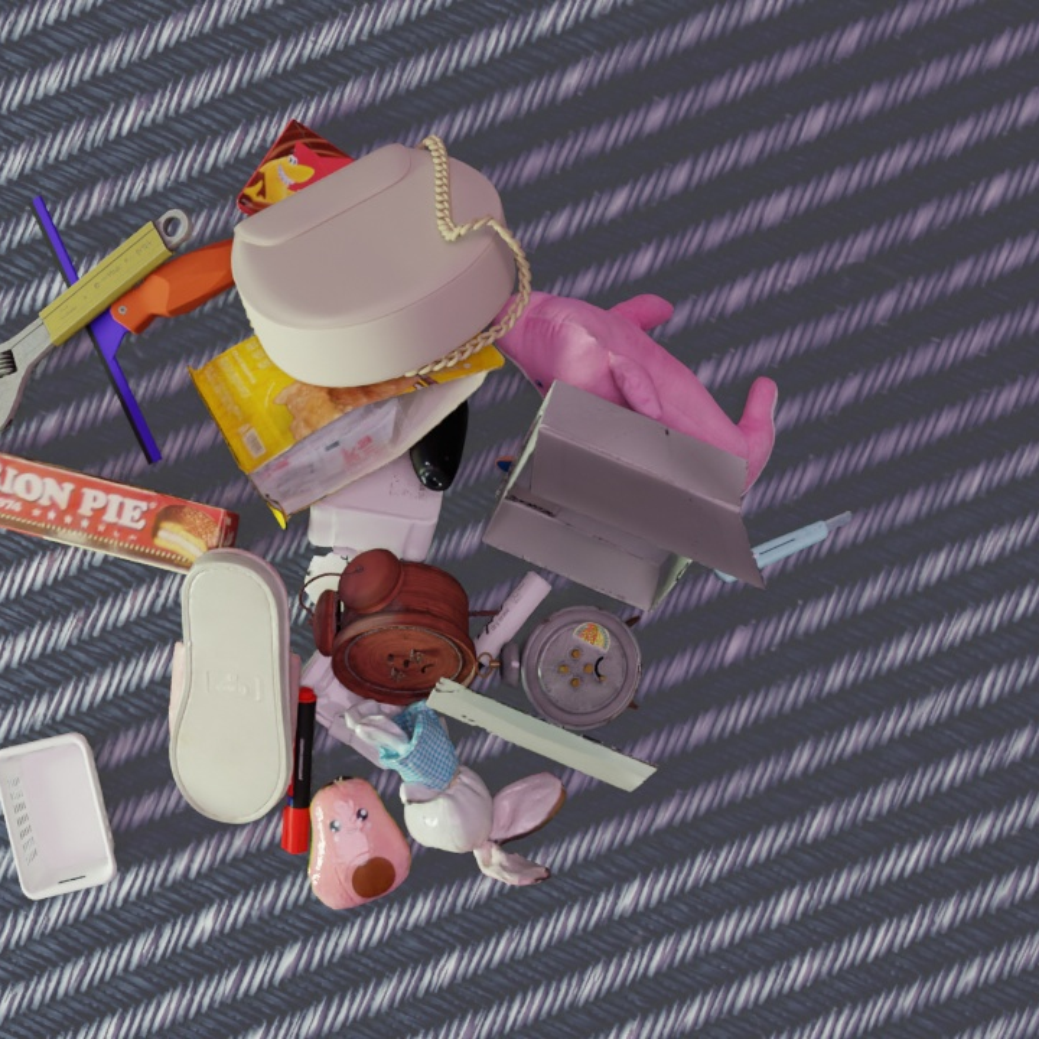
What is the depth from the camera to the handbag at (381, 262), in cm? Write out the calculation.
Edges: (253, 330), (502, 205)
Actual size across the view ~ 21.7 cm
Size in pixels = sqrt((502 - 253)**2 + (330 - 205)**2) = 279 px
Focal length ~ 1320 px
Distance from the camera = focal length * actual size / size in pixels = 1320 * 21.7 / 279 = 102.7 cm
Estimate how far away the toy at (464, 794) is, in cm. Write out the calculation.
Edges: (343, 713), (541, 825)
Actual size across the view ~ 18.8 cm
Size in pixels = sqrt((541 - 343)**2 + (825 - 713)**2) = 227 px
Distance from the camera = focal length * actual size / size in pixels = 1320 * 18.8 / 227 = 109.3 cm
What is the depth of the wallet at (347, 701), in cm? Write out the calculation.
Edges: (302, 667), (405, 737)
Actual size across the view ~ 10.7 cm
Size in pixels = sqrt((405 - 302)**2 + (737 - 667)**2) = 125 px
Distance from the camera = focal length * actual size / size in pixels = 1320 * 10.7 / 125 = 113.0 cm
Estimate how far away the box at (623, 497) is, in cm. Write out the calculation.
Edges: (507, 474), (763, 582)
Actual size across the view ~ 20.2 cm
Size in pixels = sqrt((763 - 507)**2 + (582 - 474)**2) = 278 px
Distance from the camera = focal length * actual size / size in pixels = 1320 * 20.2 / 278 = 95.9 cm
